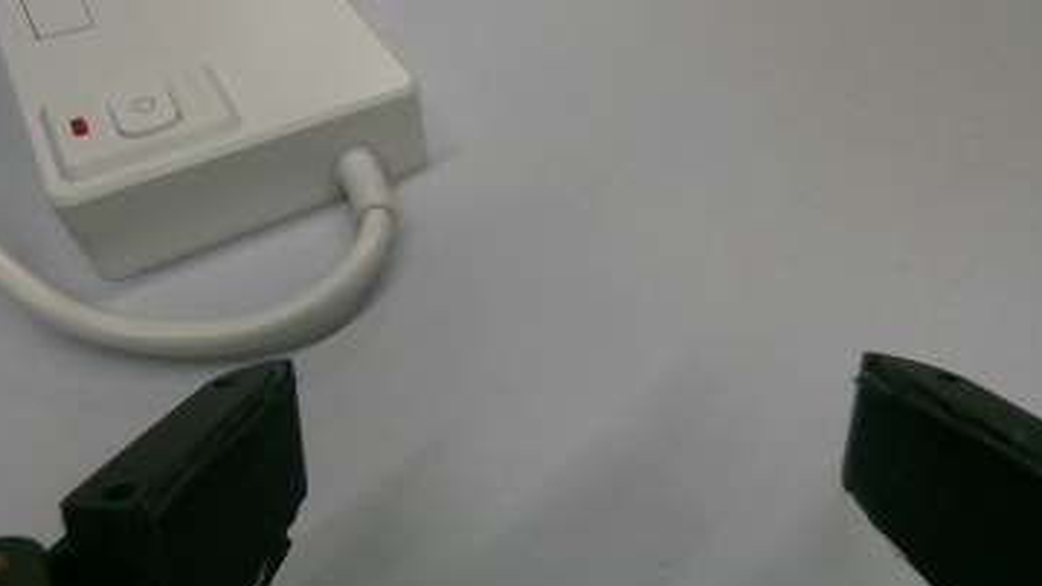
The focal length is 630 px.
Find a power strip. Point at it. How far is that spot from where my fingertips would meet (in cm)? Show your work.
Where the fingertips would meet: pixel (562, 390), depth ~ 11.4 cm
Power strip: pixel (198, 100), depth ~ 14.6 cm
Forward = object depth - fingertip depth = 14.6 - 11.4 = 3.2 cm
Right of the fingertips ~ -8.2 cm
Down from the fingertips ~ -6.5 cm
Total distance = sqrt(forward**2 + right**2 + down**2) = sqrt(3.2**2 + (-8.2)**2 + (-6.5)**2) = 10.9 cm
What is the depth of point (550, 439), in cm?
13.1
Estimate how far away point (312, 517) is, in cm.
12.0
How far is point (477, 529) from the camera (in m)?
0.12
